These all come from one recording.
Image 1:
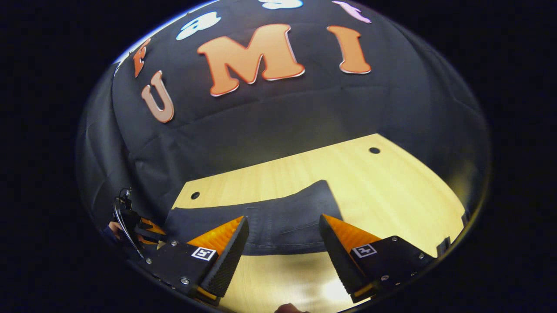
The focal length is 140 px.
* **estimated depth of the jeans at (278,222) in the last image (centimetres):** 34.4
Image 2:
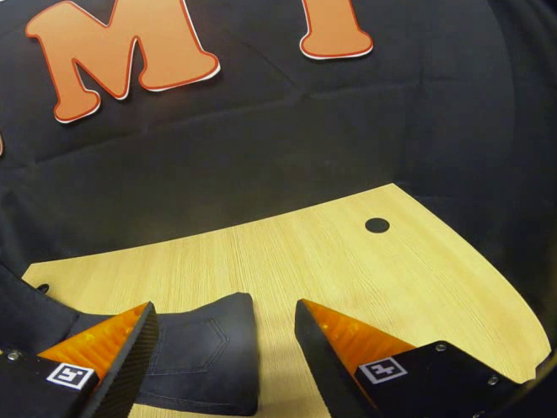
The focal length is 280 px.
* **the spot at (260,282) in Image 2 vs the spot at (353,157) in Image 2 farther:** spot at (353,157) in Image 2
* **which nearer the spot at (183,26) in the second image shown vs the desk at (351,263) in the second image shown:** spot at (183,26) in the second image shown
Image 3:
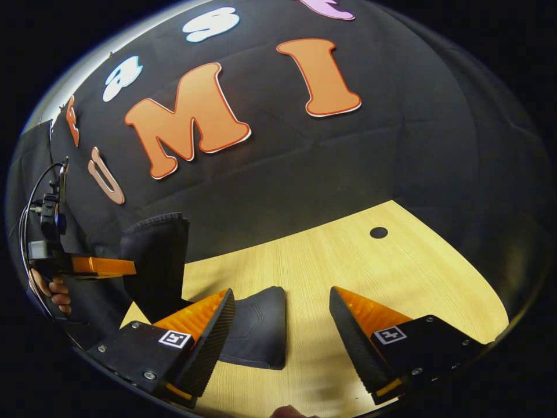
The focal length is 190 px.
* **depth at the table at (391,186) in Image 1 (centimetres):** 35.3
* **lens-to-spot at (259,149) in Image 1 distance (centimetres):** 63.6
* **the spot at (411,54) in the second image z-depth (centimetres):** 46.3
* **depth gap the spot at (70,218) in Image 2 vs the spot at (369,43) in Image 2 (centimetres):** 11.9
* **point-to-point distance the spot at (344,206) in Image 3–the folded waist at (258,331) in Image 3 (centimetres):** 49.1
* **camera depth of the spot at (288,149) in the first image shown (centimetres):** 65.0
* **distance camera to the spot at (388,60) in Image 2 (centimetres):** 46.9
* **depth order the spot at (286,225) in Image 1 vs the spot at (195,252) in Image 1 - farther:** spot at (286,225) in Image 1
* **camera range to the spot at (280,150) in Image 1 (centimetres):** 64.8
